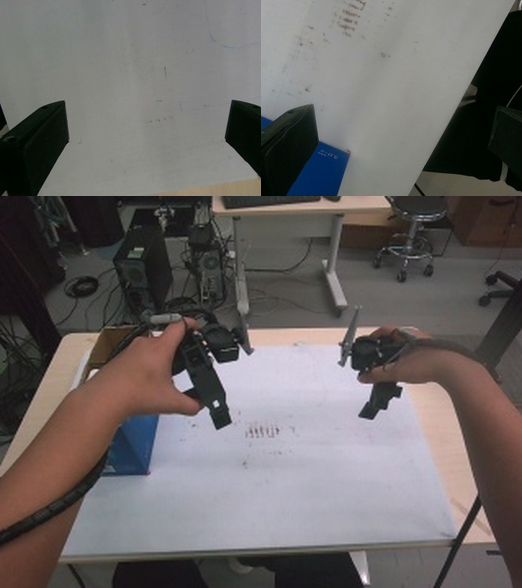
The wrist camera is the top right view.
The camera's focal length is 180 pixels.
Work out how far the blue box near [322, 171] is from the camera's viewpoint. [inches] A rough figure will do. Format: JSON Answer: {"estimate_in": 10}
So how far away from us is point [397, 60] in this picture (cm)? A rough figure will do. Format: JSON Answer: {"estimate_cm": 31}
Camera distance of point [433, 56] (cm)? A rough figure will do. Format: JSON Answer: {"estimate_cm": 31}
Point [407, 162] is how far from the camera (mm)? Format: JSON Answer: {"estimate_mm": 343}
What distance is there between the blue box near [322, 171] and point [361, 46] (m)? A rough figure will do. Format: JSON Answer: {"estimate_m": 0.20}
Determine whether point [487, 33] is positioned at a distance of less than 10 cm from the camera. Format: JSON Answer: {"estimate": false}
